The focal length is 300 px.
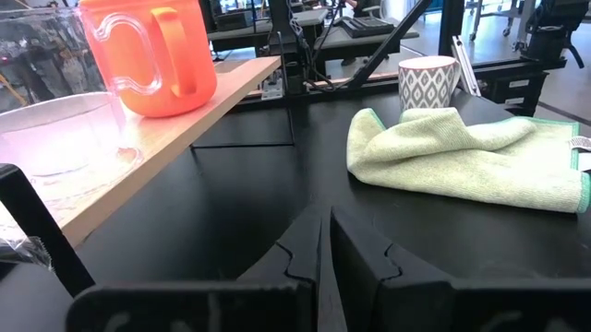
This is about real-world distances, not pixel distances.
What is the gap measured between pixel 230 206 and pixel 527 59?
797mm

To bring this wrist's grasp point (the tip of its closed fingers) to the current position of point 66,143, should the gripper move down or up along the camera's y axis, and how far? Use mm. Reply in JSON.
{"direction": "up", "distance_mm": 31}

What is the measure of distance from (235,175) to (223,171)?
0.027m

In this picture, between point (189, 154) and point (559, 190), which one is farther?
point (189, 154)

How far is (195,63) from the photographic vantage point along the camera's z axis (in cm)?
24.7

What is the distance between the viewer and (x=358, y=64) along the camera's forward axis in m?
0.997

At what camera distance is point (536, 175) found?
31.5 centimetres

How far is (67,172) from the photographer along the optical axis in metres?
0.155

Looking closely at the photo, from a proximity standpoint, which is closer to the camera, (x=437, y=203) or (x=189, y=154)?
(x=437, y=203)

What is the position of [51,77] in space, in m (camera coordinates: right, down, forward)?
(-0.112, -0.042, 0.134)

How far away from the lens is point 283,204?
0.374 metres

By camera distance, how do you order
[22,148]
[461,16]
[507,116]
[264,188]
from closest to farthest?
[22,148], [264,188], [507,116], [461,16]

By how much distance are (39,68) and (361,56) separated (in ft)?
3.407

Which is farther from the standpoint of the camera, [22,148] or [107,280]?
[107,280]

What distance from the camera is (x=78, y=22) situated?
14.8 centimetres

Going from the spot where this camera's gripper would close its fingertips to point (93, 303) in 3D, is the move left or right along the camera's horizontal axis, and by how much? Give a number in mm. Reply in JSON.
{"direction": "left", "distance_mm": 35}

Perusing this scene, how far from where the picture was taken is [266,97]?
0.729 meters

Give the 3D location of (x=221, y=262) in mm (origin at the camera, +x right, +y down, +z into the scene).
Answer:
(-78, 95, 303)

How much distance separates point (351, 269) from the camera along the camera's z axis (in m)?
0.079

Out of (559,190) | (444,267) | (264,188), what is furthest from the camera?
(264,188)

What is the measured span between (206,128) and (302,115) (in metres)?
0.397

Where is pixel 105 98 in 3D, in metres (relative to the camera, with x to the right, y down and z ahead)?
(-0.105, -0.038, 0.162)

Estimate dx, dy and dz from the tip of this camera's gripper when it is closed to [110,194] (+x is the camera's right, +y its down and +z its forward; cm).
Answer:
(-11.2, -0.5, 5.2)

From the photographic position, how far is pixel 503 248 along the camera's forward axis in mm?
273

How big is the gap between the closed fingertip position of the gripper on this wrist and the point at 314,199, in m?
0.266

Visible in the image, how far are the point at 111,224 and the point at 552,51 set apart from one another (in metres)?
0.966

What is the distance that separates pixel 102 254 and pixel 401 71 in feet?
1.575
